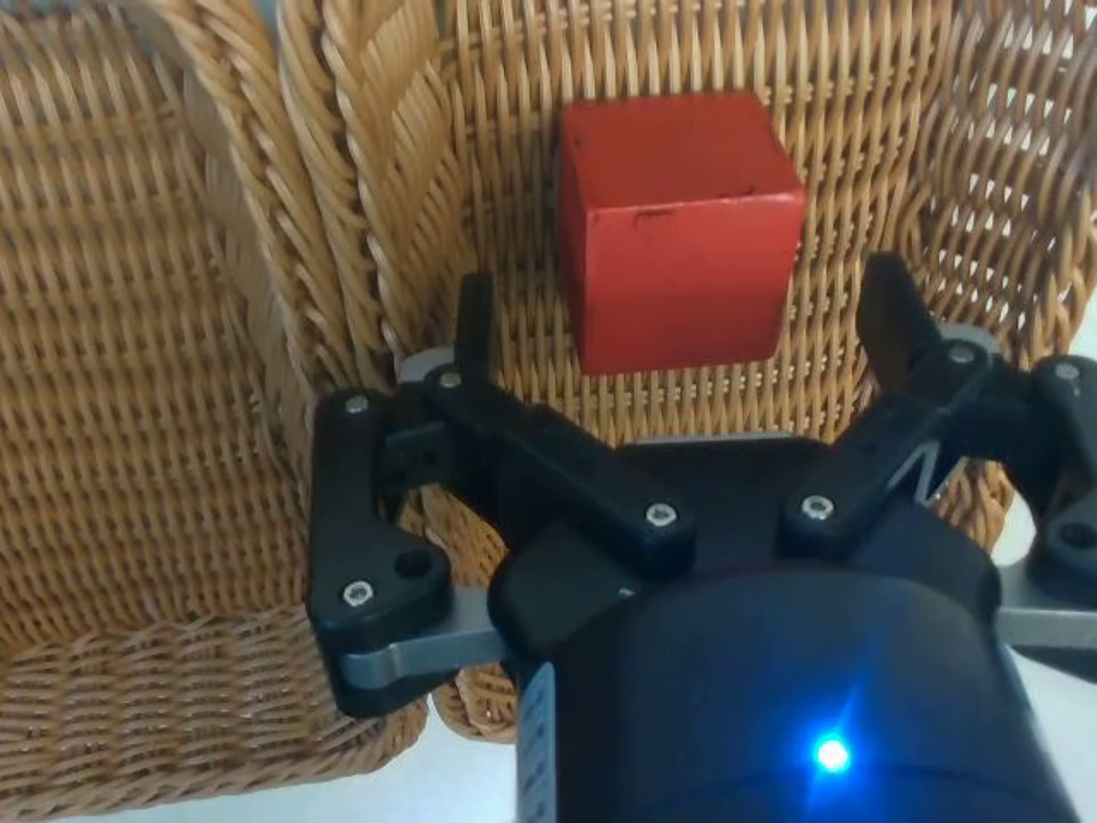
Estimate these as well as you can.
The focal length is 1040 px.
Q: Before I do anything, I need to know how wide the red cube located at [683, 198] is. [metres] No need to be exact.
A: A gripper closing on the red cube located at [683, 198] needs an opening of about 0.06 meters.
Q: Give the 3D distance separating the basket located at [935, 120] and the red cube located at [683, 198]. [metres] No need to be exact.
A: A straight line from the basket located at [935, 120] to the red cube located at [683, 198] would be 0.10 meters long.
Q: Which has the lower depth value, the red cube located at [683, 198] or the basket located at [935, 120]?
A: Comparing the red cube located at [683, 198] and the basket located at [935, 120], the smaller distance from the camera belongs to the red cube.
